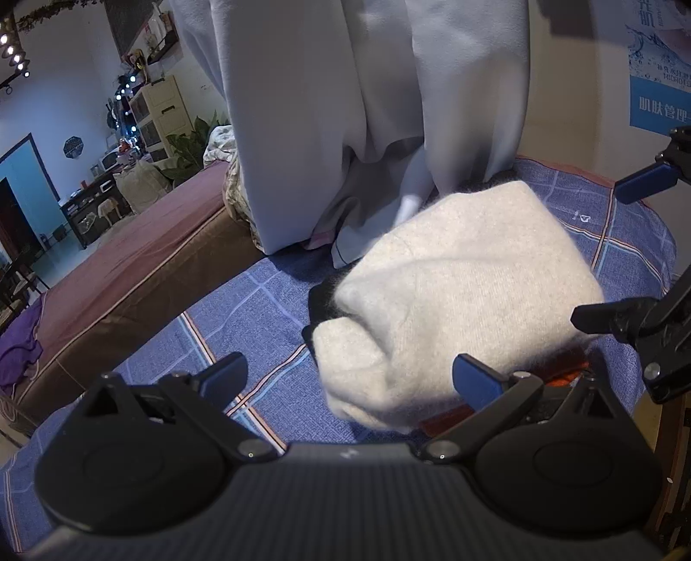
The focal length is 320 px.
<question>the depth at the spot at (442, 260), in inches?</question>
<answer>11.3</answer>
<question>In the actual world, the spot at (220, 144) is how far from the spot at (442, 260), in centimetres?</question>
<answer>143.3</answer>
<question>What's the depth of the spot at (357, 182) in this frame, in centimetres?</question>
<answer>58.3</answer>
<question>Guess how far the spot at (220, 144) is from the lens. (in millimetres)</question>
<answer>1373</answer>
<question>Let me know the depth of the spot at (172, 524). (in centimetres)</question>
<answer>3.5</answer>
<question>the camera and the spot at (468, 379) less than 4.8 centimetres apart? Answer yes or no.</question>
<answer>No</answer>
